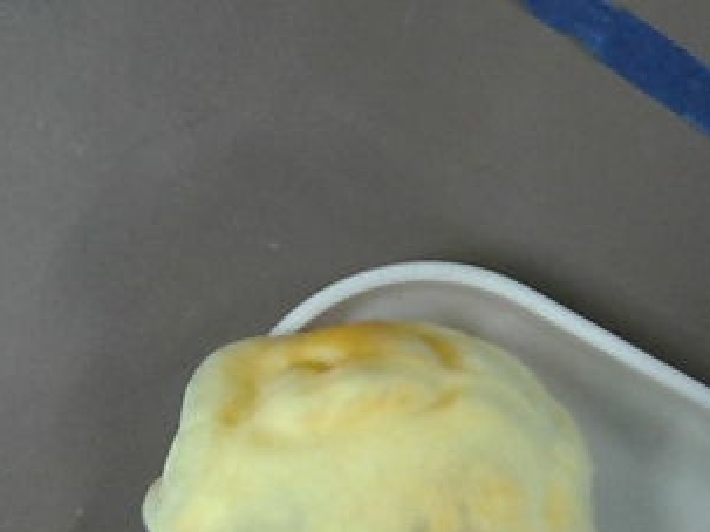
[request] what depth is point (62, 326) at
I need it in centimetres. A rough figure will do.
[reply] 19 cm
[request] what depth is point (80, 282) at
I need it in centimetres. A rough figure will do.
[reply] 19 cm
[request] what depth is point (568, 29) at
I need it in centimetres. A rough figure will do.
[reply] 19 cm
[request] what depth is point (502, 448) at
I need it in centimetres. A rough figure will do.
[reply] 16 cm
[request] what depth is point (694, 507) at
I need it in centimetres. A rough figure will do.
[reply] 20 cm
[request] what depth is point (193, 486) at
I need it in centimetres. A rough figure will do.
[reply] 16 cm
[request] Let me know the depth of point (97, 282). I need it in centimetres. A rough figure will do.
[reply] 19 cm
